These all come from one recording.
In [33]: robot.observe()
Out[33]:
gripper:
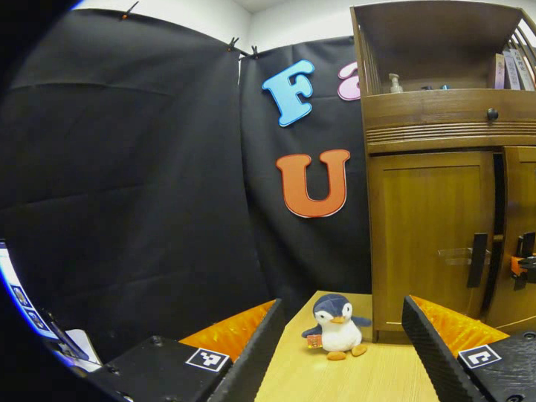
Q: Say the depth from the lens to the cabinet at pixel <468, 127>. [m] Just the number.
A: 0.325
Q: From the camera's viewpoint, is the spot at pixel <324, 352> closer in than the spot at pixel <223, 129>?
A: yes
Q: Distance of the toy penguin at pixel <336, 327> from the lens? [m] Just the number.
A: 0.516
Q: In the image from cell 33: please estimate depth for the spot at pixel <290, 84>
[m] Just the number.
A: 0.982
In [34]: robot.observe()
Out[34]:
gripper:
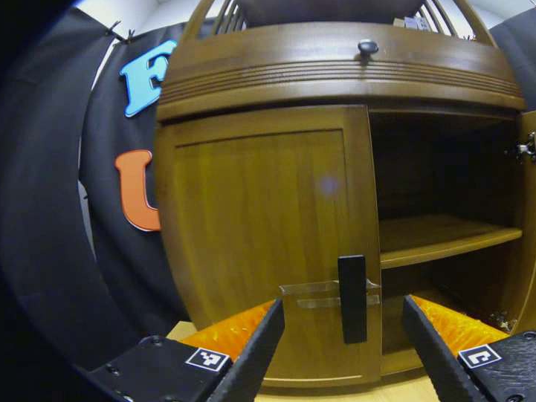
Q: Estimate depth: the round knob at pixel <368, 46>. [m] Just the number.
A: 0.215
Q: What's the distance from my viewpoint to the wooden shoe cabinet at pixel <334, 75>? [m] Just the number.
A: 0.240
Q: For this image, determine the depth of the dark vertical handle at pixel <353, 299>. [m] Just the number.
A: 0.238
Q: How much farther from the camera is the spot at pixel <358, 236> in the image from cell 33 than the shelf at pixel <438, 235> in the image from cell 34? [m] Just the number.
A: 0.597
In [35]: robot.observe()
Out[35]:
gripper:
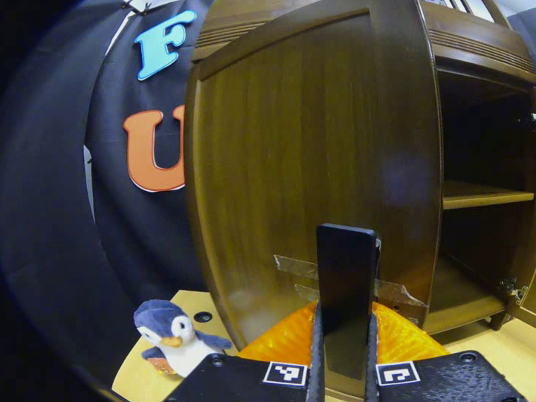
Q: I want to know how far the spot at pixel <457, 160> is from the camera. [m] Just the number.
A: 0.466
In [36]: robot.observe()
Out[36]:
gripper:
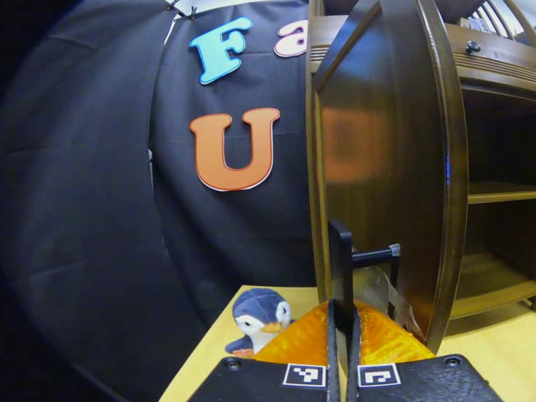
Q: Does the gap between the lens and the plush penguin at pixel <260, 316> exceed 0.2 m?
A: yes
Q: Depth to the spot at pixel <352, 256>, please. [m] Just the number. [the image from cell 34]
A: 0.240
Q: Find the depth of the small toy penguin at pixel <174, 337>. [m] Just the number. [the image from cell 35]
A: 0.295
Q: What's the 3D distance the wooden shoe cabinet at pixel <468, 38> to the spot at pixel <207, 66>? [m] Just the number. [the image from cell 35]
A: 0.370
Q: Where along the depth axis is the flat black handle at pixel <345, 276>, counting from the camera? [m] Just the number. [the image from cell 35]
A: 0.103
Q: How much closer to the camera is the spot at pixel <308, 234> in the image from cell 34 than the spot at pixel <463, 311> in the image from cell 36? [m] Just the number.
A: 0.057
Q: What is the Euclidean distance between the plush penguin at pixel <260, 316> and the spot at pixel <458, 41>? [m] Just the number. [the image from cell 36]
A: 0.625
